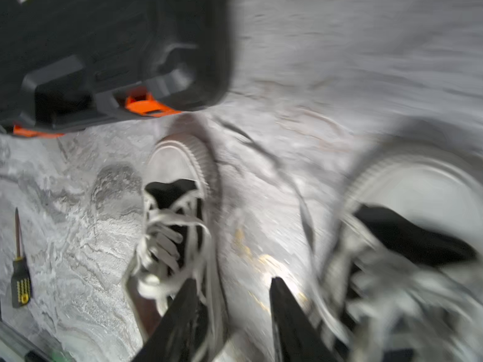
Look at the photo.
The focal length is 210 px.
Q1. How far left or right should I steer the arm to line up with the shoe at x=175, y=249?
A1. Probably 2.2 in to the left.

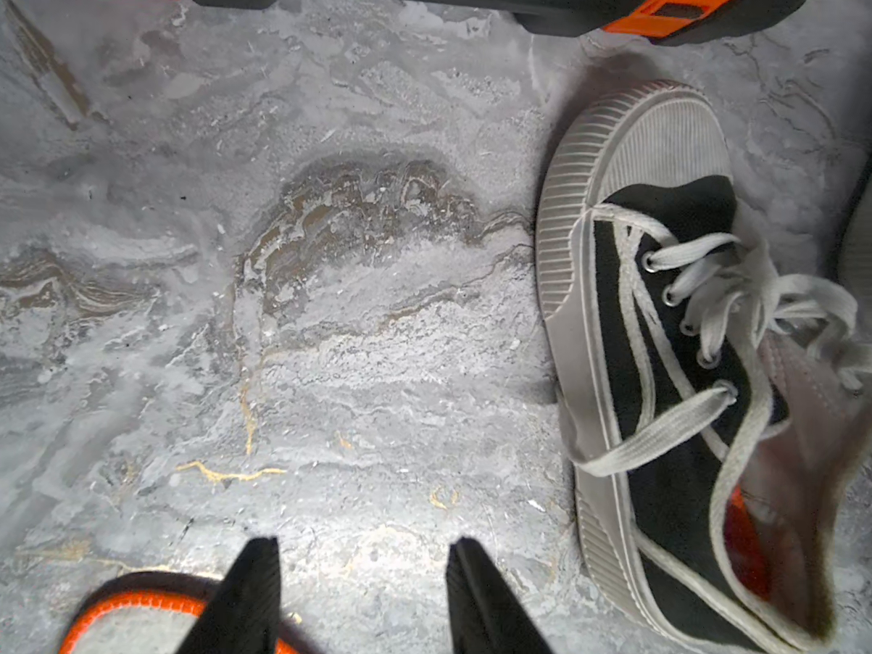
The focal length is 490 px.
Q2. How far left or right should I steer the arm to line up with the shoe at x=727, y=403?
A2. Probably 5.2 in to the right.

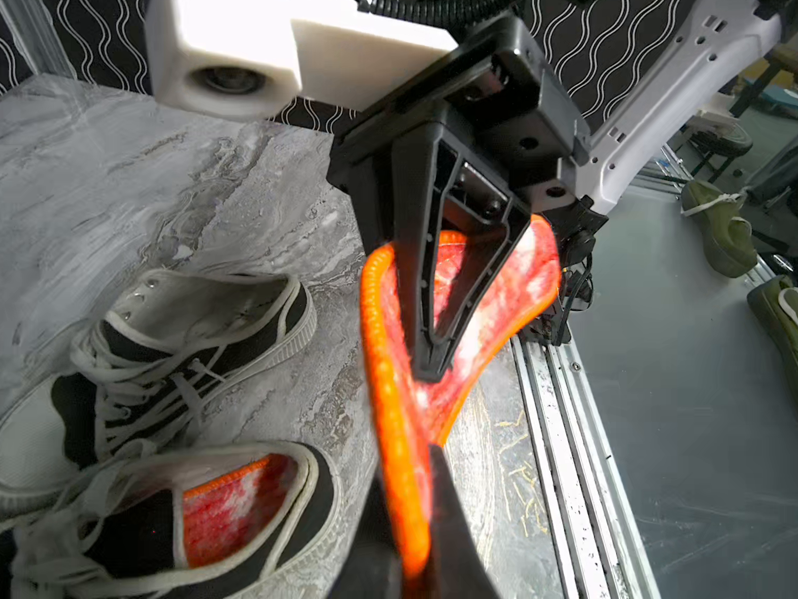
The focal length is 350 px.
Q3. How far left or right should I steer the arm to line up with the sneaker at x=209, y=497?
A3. Probably 5.8 in to the left.

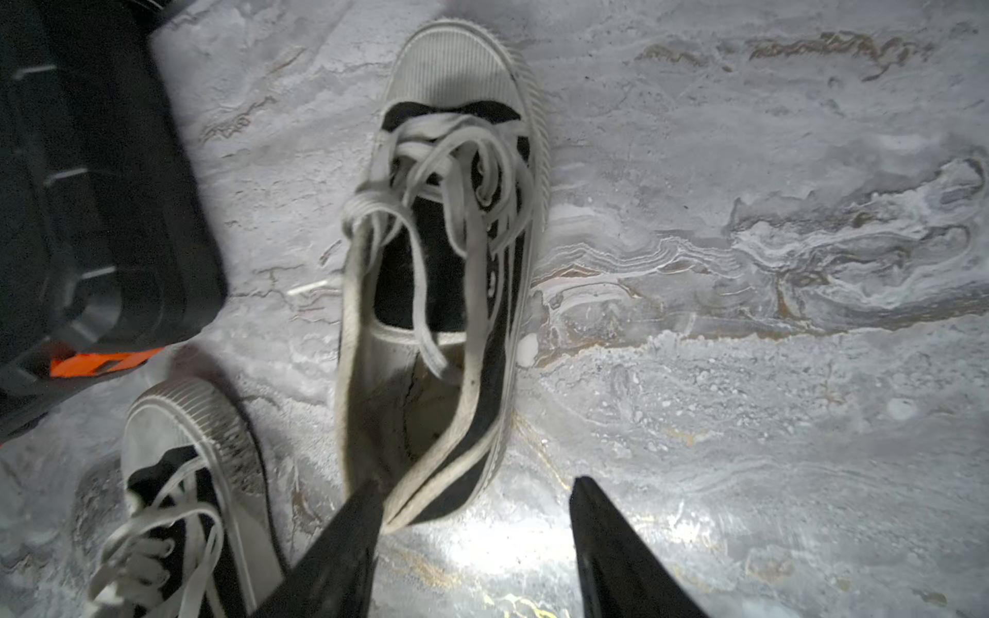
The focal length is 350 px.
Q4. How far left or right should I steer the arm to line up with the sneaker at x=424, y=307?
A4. Probably 1.0 in to the left.

